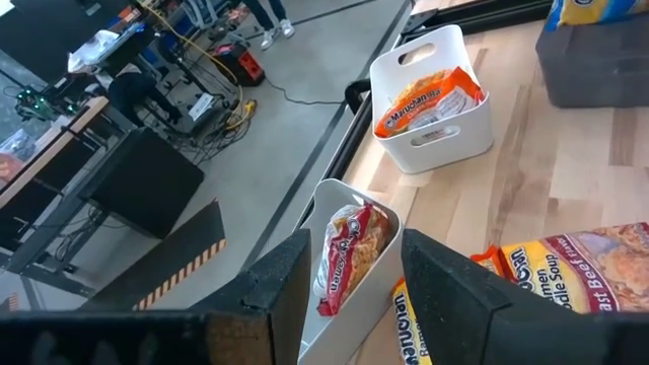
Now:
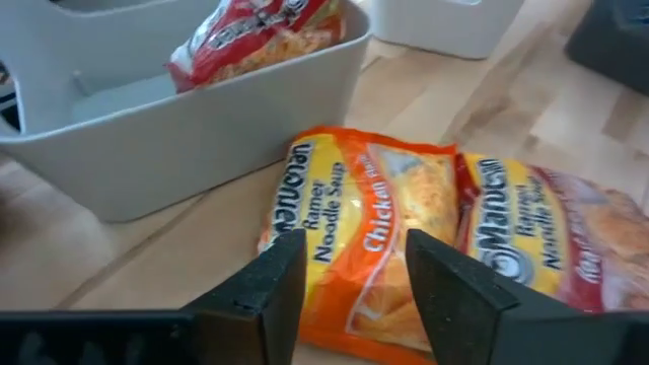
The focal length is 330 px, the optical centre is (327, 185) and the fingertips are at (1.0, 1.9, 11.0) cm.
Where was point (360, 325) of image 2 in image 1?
out of view
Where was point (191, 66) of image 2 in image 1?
[328, 308]
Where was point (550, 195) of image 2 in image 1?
[564, 265]
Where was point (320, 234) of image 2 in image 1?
[429, 358]
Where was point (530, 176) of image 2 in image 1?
[548, 255]
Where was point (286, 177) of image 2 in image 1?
[399, 324]
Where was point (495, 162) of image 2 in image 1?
[520, 253]
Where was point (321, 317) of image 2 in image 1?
out of view
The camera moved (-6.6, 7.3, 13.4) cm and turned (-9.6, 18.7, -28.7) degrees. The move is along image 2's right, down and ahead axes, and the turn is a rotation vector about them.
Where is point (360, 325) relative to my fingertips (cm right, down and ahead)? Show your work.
Same point in image 1: out of view, so can't triangulate
Estimated depth ≈ 14.6 cm
Right of the camera = (x - centre x) · depth / focal length = (360 - 327) · 14.6 / 330 = 1.5 cm
Down from the camera = (y - centre y) · depth / focal length = (325 - 185) · 14.6 / 330 = 6.2 cm
Offset = (right, down, depth) - fingertips = (1.5, 6.2, 14.6) - (1.0, 1.9, 11.0) = (0.5, 4.3, 3.6) cm
If I closed now, would that point be between the fingertips? no
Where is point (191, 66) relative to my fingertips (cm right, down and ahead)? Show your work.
Same point in image 1: (328, 308)
Lens distortion: small
Without the rotation = (328, 308) rotated by (9.6, -18.7, 28.7) degrees = (174, 215)
Shift in y = 215 - 66 = 149 px
Pixels from centre = 215 - 185 = 30 px
Depth = (focal length · move down - pixels from centre · move ahead) / shift = (330 · 7.3 - 30 · 13.4) / 149 = (2409 - 402) / 149 = 2007 / 149 = 13.5 cm
Right of the camera = (x - centre x) · depth / focal length = (191 - 327) · 13.5 / 330 = -5.6 cm
Down from the camera = (y - centre y) · depth / focal length = (66 - 185) · 13.5 / 330 = -4.9 cm
Offset = (right, down, depth) - fingertips = (-5.6, -4.9, 13.5) - (1.0, 1.9, 11.0) = (-6.6, -6.8, 2.5) cm
If I closed now, would that point be between the fingertips? no
